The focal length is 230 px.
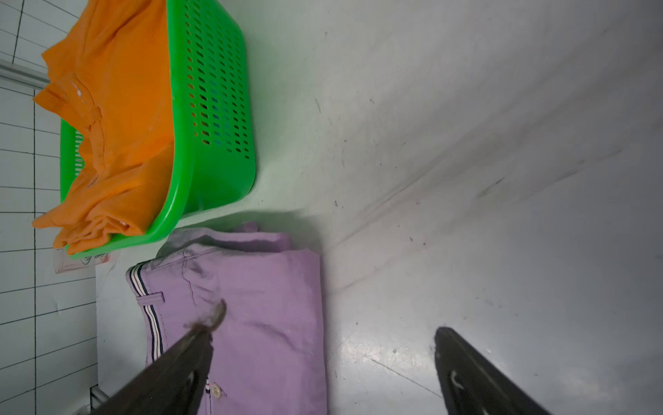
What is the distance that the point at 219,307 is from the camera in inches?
9.78

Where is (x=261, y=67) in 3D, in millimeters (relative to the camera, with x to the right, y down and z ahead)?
(-71, -144, 258)

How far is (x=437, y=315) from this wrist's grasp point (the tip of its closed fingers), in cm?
9.7

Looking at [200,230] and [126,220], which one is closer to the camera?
[126,220]

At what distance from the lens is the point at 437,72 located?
0.159 meters

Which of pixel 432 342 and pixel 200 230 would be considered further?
pixel 200 230

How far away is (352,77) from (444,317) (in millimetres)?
183

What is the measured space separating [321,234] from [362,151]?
0.076 m

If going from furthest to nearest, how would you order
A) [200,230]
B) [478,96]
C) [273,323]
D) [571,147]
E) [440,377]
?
[200,230], [273,323], [478,96], [571,147], [440,377]

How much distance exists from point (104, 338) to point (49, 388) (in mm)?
170

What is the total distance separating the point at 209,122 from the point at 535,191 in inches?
9.01

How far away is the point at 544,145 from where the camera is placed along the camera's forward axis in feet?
0.422

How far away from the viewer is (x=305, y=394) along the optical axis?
196 millimetres

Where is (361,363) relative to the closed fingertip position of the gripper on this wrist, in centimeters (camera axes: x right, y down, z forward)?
(2.8, 6.5, 8.8)

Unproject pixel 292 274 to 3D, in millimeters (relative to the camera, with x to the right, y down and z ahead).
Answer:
(-27, 52, 192)

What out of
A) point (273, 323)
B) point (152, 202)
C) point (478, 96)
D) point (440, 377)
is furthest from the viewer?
point (273, 323)

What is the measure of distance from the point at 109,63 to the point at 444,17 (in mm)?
319

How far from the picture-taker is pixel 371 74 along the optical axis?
0.609 feet

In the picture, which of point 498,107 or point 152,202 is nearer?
point 498,107

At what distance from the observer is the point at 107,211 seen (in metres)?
0.169

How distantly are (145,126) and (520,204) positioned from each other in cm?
32.0

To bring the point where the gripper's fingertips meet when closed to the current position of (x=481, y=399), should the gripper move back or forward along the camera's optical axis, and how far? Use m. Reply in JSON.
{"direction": "back", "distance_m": 0.024}

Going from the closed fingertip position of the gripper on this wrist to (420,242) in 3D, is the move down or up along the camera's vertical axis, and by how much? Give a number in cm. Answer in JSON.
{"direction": "up", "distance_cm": 2.8}

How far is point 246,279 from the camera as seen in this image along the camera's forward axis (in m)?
0.217

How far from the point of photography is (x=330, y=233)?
203 millimetres

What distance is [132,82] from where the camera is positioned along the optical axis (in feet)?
0.750

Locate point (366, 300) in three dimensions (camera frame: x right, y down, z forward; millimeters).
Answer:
(32, 69, 183)
